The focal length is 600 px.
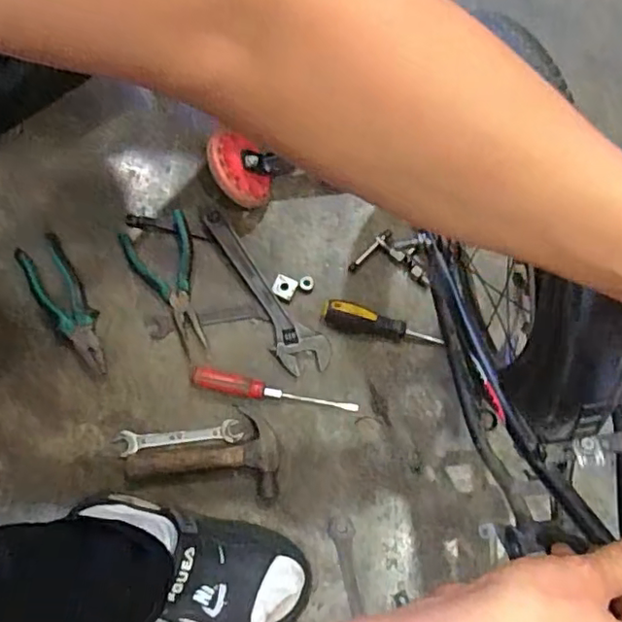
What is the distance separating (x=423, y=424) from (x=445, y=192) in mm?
510

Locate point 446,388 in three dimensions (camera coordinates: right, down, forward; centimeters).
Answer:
(16.9, 9.7, 74.4)

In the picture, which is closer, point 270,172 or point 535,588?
point 535,588

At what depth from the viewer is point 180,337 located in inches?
28.89

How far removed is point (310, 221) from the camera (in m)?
0.78

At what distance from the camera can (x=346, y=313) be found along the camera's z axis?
733mm

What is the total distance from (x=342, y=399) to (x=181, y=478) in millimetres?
213

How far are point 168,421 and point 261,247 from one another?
0.814 feet

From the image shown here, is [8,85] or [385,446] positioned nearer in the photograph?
[8,85]

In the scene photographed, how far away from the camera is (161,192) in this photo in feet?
2.61

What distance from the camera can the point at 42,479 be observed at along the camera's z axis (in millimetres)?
701

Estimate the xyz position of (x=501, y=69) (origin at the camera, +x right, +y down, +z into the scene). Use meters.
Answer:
(0.075, -0.094, 0.233)

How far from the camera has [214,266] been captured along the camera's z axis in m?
0.77

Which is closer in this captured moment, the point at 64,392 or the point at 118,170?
the point at 64,392

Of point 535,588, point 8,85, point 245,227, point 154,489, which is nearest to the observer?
point 535,588

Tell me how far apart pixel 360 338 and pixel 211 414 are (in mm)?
204

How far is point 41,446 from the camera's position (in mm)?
708

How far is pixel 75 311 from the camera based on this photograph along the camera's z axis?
2.384 ft

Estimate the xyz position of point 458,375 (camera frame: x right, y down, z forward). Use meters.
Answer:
(0.140, 0.061, 0.565)

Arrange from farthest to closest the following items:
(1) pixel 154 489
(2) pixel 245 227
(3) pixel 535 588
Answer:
(2) pixel 245 227 → (1) pixel 154 489 → (3) pixel 535 588

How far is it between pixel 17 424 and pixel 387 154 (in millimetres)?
636

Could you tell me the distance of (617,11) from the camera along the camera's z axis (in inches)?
34.96

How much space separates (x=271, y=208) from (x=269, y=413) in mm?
269
